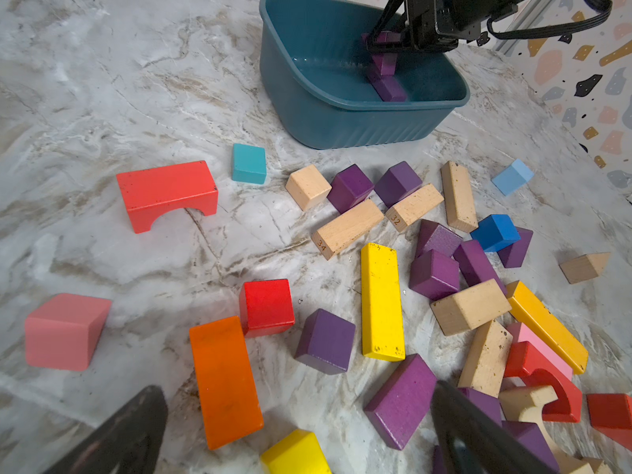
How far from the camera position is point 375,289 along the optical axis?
0.216m

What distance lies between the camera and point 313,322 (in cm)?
18.0

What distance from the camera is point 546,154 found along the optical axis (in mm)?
492

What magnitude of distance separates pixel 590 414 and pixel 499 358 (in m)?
0.117

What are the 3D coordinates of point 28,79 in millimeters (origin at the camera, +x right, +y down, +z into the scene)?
(-228, -117, 199)

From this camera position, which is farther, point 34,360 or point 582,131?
point 582,131

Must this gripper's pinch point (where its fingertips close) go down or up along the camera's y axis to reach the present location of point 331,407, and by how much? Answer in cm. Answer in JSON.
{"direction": "down", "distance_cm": 5.6}

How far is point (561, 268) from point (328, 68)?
0.379 m

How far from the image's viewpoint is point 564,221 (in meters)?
0.408

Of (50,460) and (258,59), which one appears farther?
(258,59)

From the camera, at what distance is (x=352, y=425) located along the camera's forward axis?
18.0cm

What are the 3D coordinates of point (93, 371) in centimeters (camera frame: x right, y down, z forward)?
(-12.5, 7.0, 14.0)

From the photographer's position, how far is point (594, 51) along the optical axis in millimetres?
551

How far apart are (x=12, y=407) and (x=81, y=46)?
0.273 metres

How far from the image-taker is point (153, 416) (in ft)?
0.264

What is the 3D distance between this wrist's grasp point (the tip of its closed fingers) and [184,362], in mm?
102

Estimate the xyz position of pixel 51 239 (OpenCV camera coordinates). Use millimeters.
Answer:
(-169, 2, 159)

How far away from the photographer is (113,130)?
0.679ft

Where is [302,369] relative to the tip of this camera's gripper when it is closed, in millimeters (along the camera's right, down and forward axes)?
(-4, 35, 90)

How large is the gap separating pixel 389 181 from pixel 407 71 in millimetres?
207

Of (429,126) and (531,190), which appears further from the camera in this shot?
(531,190)

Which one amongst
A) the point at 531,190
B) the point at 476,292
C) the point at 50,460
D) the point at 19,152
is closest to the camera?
the point at 50,460

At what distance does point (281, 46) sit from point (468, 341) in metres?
0.296

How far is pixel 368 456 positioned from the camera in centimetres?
17.6

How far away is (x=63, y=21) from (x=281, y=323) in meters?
0.328

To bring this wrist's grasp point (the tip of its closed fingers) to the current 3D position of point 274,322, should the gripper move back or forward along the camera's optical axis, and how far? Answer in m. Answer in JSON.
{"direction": "forward", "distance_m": 0.072}

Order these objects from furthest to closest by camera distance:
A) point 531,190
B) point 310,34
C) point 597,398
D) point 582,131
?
1. point 582,131
2. point 531,190
3. point 310,34
4. point 597,398
